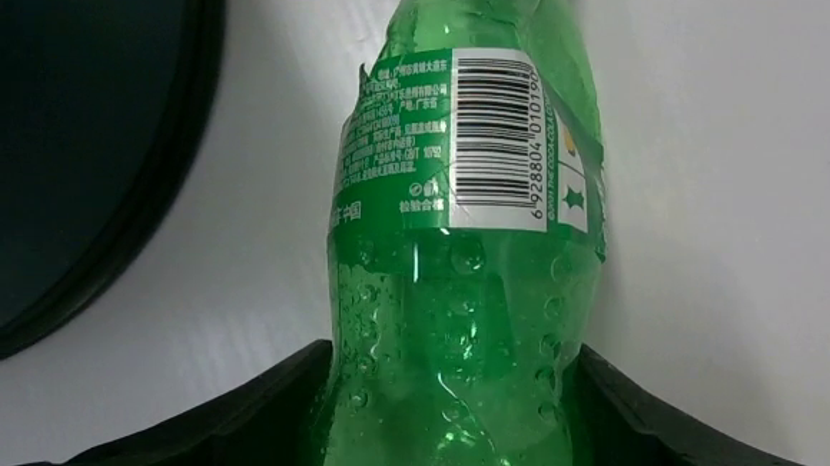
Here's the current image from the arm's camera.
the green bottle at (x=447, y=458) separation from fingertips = 5.4cm
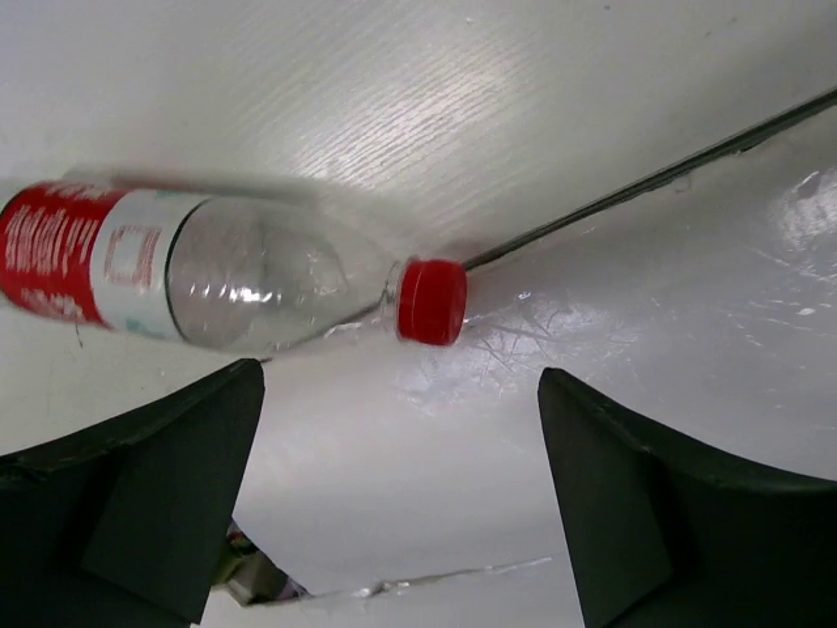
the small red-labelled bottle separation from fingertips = 7.1cm
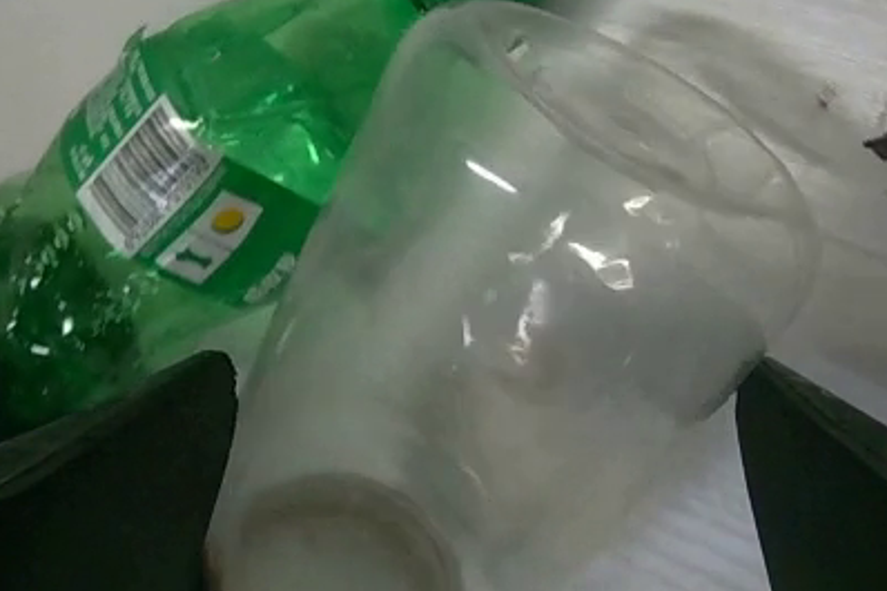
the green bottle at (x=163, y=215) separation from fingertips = 6.9cm
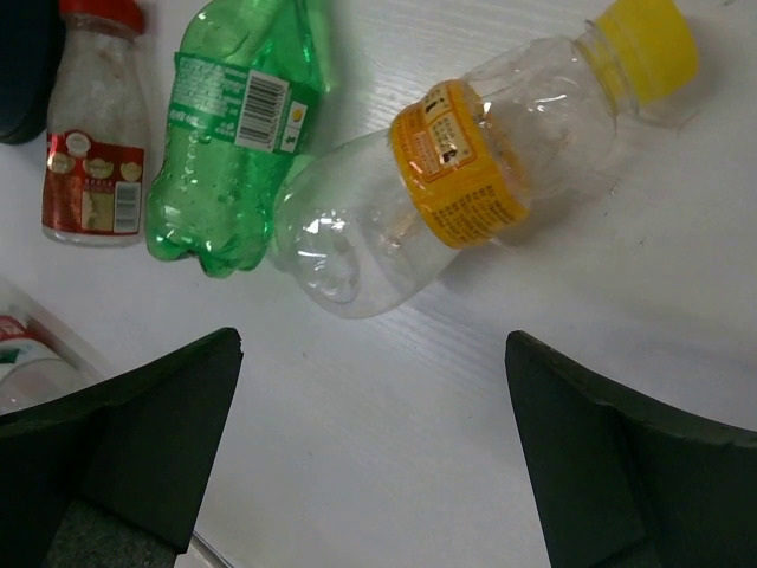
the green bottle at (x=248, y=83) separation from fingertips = 12.0cm
